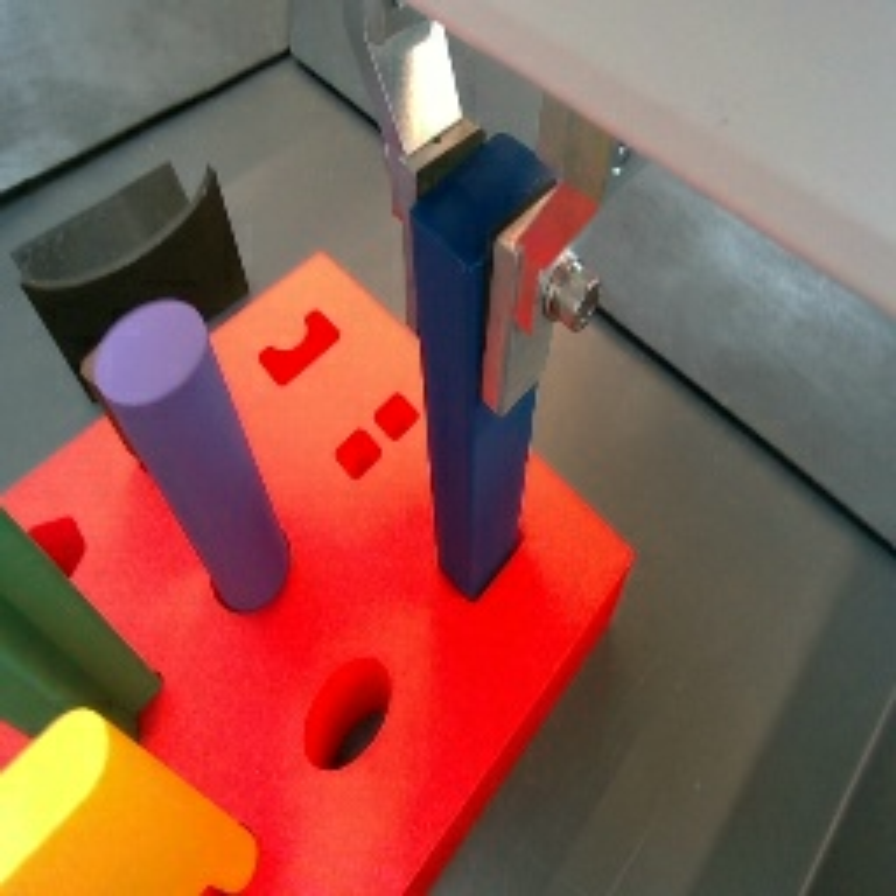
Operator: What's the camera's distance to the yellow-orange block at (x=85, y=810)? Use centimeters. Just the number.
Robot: 10.6
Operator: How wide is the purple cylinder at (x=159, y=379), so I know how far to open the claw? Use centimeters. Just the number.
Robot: 3.0
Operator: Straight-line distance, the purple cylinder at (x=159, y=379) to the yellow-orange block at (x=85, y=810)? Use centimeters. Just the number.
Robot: 8.5
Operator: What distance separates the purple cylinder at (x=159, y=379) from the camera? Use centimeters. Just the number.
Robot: 15.5
